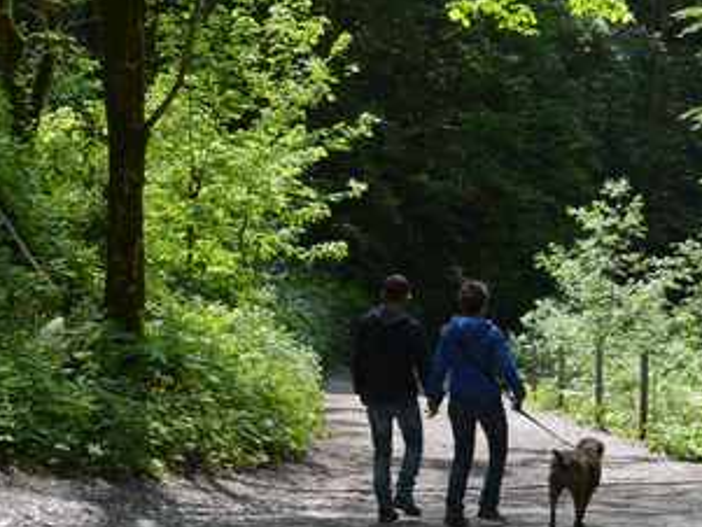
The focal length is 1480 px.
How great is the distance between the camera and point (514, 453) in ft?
64.0

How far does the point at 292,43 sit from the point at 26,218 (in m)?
8.72

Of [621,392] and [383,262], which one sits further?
[383,262]

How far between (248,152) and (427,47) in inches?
714

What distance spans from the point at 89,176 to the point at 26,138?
0.94 m

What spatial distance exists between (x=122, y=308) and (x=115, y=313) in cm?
8

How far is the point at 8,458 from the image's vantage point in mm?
11627

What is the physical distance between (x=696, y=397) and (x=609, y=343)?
5241 mm

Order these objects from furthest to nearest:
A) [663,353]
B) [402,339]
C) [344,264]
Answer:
[344,264] > [663,353] > [402,339]

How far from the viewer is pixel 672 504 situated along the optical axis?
13.9 meters

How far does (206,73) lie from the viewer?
21.9 meters

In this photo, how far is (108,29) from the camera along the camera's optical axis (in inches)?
535

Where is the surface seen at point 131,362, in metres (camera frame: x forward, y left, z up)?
(13.97, 2.07, -0.94)

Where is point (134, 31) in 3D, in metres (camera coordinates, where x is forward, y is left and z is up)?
(13.67, 2.01, 2.17)

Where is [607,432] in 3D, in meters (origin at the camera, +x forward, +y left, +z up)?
(21.95, -3.59, -2.40)

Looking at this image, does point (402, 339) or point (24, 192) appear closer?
point (402, 339)

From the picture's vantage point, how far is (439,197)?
124 ft

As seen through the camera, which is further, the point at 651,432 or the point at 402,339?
the point at 651,432

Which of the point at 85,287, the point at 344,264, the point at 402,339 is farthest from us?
the point at 344,264

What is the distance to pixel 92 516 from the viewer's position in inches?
432

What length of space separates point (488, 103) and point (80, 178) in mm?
22631

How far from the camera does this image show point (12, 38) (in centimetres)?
1846

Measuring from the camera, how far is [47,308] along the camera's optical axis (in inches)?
576
